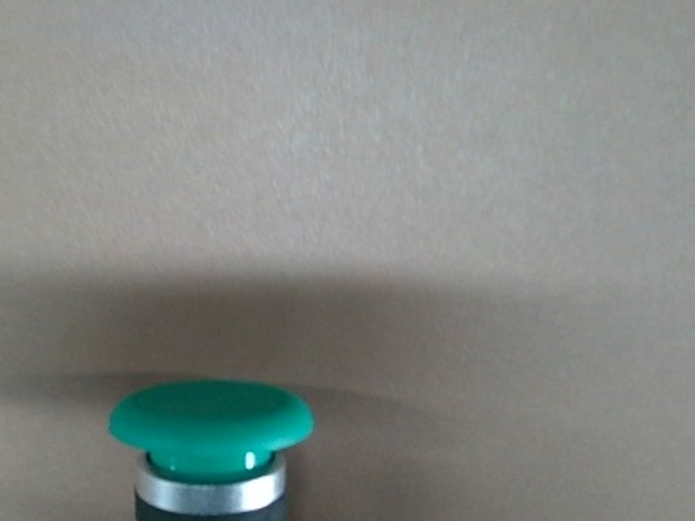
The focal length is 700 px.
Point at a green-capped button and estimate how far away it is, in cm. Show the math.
Position in the image: (201, 429)
Edge pixels: (111, 431), (310, 431)
Size in pixels = 310 − 111 = 199 px
Actual size ≈ 4.1 cm
Depth = focal length × actual size / size in pixels = 700 × 4.1 / 199 = 14.4 cm
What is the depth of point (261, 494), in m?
0.138
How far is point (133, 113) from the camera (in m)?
0.152
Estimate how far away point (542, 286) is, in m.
0.153
